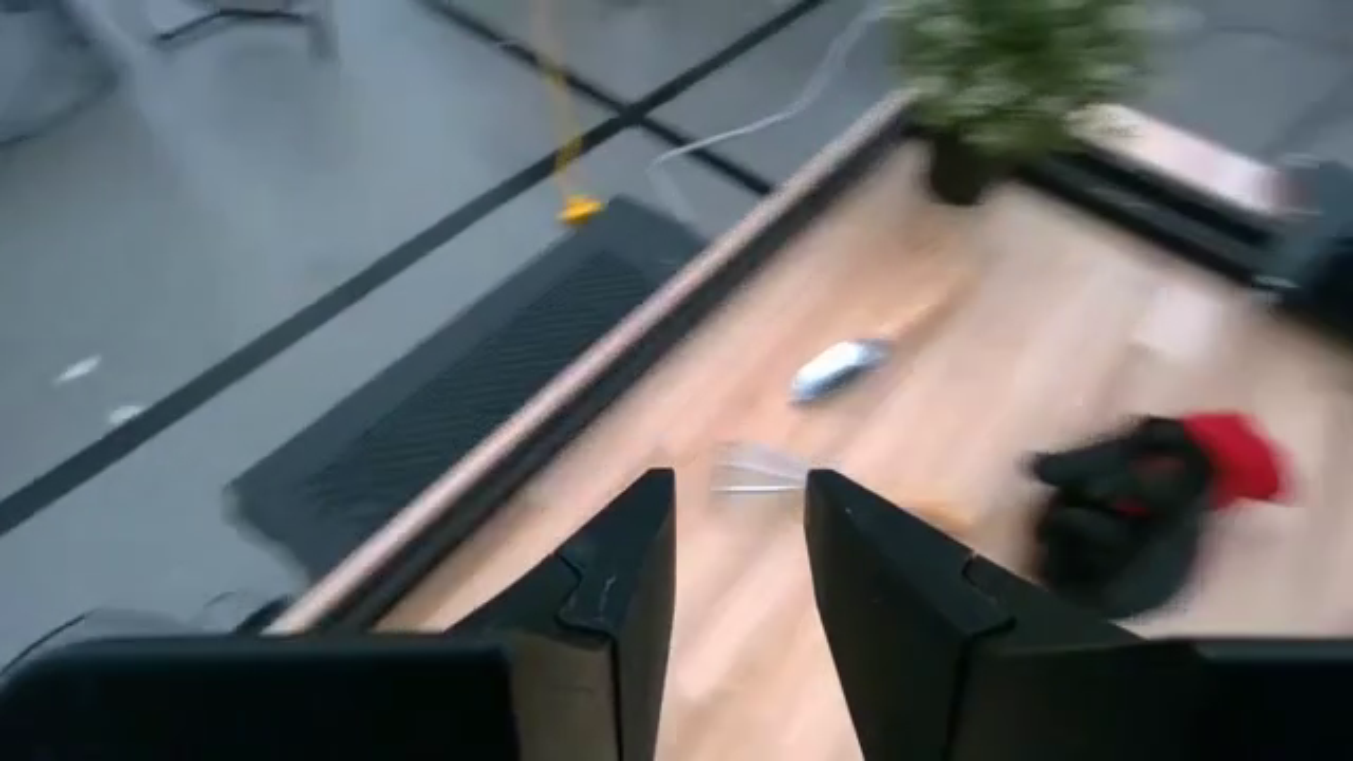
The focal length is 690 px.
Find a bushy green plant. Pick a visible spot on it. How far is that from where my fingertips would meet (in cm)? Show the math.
Where the fingertips would meet: at (745, 506), depth ≈ 11.0 cm
Bushy green plant: at (1011, 62), depth ≈ 44.3 cm
Ahead = object depth − fingertip depth = 44.3 − 11.0 = 33.3 cm
Right of the fingertips ≈ 20.5 cm
Down from the fingertips ≈ -23.1 cm
Distance = √(ahead² + right² + down²) = √(33.3² + 20.5² + (-23.1)²) = 45.4 cm
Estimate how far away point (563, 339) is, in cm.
68.3
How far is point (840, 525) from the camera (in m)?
0.09
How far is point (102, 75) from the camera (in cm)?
201.2
